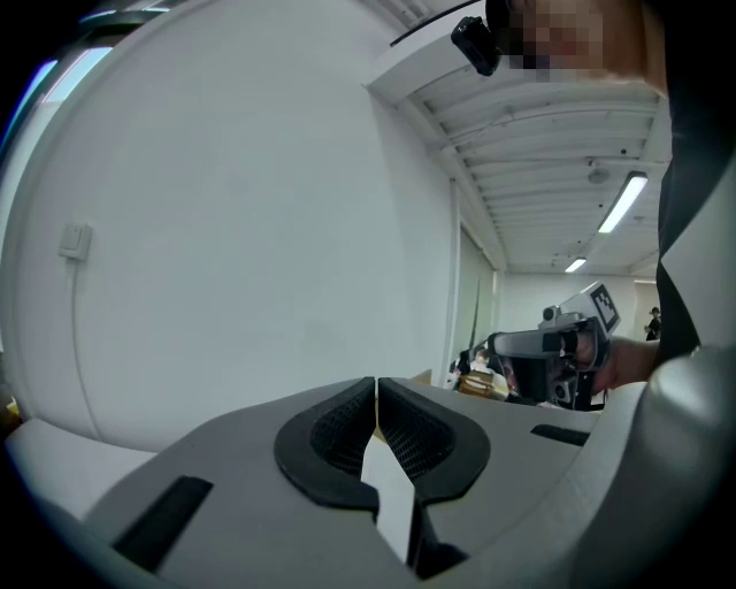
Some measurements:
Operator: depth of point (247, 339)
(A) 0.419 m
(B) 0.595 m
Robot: A
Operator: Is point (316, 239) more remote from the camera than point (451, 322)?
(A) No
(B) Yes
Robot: A
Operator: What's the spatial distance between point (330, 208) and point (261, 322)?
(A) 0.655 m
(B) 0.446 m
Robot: B
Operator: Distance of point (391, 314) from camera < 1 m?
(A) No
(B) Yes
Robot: B
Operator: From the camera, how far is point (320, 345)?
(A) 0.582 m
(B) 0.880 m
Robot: A
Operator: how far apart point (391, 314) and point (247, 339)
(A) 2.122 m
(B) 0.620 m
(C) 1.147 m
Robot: B
